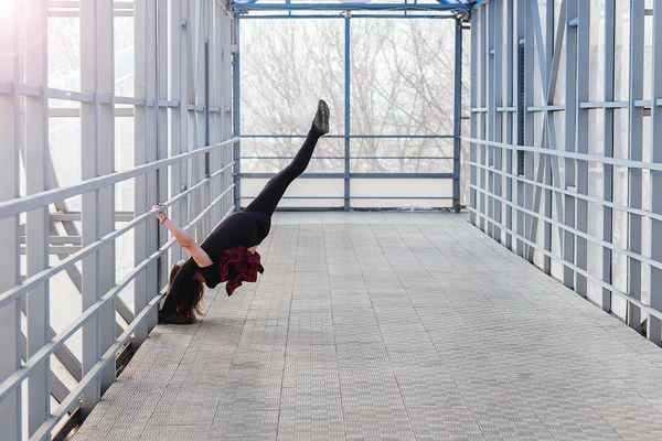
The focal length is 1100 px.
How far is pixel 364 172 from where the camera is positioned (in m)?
18.0

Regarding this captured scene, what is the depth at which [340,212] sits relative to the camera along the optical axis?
17750 mm

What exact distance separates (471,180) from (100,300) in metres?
10.8

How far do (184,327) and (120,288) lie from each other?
180 cm

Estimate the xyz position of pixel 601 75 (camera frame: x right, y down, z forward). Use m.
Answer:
(2.18, -1.17, 8.80)

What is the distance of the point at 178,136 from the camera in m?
9.14

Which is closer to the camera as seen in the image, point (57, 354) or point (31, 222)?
point (31, 222)

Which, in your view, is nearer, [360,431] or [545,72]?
[360,431]

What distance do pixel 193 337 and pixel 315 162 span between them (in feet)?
39.8

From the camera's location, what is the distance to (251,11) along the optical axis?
17.5 m

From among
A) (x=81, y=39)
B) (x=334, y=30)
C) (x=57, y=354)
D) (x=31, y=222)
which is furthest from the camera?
(x=334, y=30)

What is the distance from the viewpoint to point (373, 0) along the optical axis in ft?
56.7

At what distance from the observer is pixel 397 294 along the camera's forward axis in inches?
362

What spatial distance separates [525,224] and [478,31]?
457cm

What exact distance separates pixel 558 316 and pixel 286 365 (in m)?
2.55

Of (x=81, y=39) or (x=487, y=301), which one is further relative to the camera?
(x=487, y=301)

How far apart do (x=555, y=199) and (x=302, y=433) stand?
5.87 m

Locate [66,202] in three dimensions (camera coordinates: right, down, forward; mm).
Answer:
(-2642, -182, 10953)

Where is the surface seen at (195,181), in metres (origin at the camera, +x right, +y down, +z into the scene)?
(-1.43, -0.41, 11.55)

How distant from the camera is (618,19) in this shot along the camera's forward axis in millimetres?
8289

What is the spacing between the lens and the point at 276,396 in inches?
226

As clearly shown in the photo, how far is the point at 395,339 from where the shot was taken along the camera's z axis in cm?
729

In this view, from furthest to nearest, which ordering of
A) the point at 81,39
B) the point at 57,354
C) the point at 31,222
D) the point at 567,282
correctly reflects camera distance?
the point at 567,282, the point at 57,354, the point at 81,39, the point at 31,222
